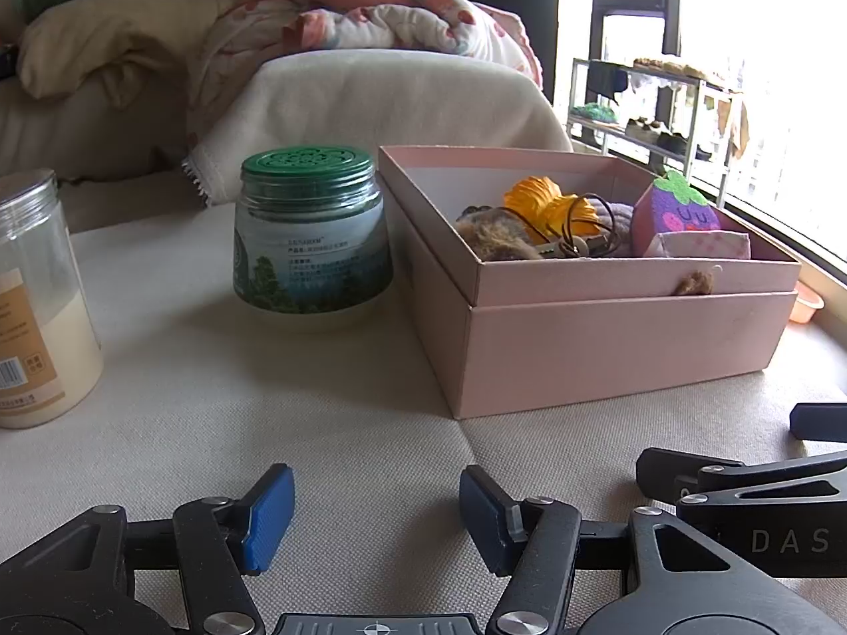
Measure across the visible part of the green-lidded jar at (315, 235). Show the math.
Actual span ≈ 7.4 cm
Endpoints: (235, 235), (386, 235)
Apparent span = 386 - 235 = 151 px
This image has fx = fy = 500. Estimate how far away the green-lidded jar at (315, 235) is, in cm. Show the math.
Distance = focal length · actual span / apparent span = 500 · 7.4 / 151 = 24.5 cm
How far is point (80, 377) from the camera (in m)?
0.20
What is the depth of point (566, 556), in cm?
7.7
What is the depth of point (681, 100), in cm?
196.7
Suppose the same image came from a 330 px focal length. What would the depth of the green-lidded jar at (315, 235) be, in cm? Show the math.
Distance = focal length · actual span / apparent span = 330 · 7.4 / 151 = 16.2 cm
